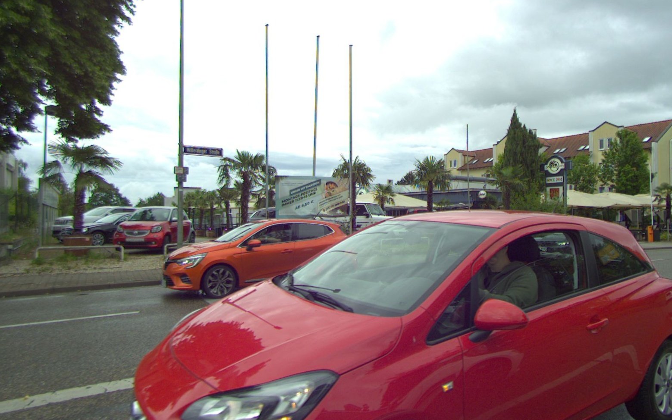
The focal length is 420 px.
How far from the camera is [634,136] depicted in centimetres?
4768

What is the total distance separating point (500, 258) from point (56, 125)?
60.4 feet

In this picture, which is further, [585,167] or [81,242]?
[585,167]

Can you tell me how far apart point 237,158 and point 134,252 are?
4.29m

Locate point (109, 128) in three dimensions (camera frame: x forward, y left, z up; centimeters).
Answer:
(1557, 826, 286)

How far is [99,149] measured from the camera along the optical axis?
40.9 ft

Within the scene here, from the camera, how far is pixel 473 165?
75.4 m

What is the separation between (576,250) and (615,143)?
211ft

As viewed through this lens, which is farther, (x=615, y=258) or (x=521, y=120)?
(x=521, y=120)

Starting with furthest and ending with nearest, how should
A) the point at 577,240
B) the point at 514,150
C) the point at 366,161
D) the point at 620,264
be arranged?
the point at 514,150, the point at 366,161, the point at 620,264, the point at 577,240

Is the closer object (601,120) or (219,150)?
(219,150)

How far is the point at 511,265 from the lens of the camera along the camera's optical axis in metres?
2.72

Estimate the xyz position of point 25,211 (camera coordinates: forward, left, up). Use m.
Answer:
(19.68, 14.26, -0.07)

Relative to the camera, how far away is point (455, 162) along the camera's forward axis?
7867cm

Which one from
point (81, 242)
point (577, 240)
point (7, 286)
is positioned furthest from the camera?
point (81, 242)

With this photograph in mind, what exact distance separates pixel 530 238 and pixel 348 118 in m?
13.6

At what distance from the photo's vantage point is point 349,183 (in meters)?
16.0

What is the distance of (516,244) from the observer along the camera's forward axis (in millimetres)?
2891

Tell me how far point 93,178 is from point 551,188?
2118cm

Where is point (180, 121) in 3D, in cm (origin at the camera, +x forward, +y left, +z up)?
(1205, 439, 241)

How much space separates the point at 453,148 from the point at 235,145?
70.0 meters

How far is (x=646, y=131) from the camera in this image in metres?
54.1

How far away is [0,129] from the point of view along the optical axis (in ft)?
55.7
